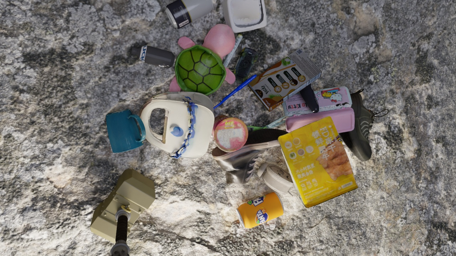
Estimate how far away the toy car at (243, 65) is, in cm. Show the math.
Edge pixels: (251, 48), (236, 82)
Physical span ≈ 10.6 cm
Apparent span = √((251 - 236)² + (82 - 48)²) = 37 px
Focal length ≈ 330 px
Distance = focal length × physical span / apparent span = 330 × 10.6 / 37 = 94.5 cm
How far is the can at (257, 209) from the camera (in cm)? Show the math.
Edge pixels: (239, 219), (281, 201)
Physical span ≈ 14.6 cm
Apparent span = √((281 - 239)² + (219 - 201)²) = 46 px
Distance = focal length × physical span / apparent span = 330 × 14.6 / 46 = 104.7 cm
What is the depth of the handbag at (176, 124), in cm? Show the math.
Edge pixels: (139, 117), (214, 117)
Physical span ≈ 20.1 cm
Apparent span = 214 - 139 = 75 px
Distance = focal length × physical span / apparent span = 330 × 20.1 / 75 = 88.4 cm
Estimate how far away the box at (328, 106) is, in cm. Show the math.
Edge pixels: (286, 120), (353, 110)
Physical span ≈ 20.5 cm
Apparent span = √((353 - 286)² + (120 - 110)²) = 68 px
Distance = focal length × physical span / apparent span = 330 × 20.5 / 68 = 99.5 cm
